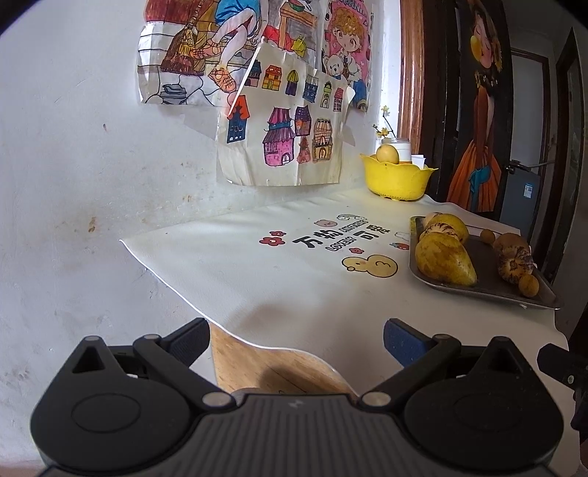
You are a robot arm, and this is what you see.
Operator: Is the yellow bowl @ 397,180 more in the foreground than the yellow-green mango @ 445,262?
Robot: no
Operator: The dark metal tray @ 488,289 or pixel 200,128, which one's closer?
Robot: Should be the dark metal tray @ 488,289.
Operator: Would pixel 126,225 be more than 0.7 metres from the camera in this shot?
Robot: no
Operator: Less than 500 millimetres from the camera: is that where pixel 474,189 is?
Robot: no
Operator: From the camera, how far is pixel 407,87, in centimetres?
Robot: Estimated at 66.4 centimetres.
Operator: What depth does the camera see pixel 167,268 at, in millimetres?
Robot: 253 millimetres from the camera.
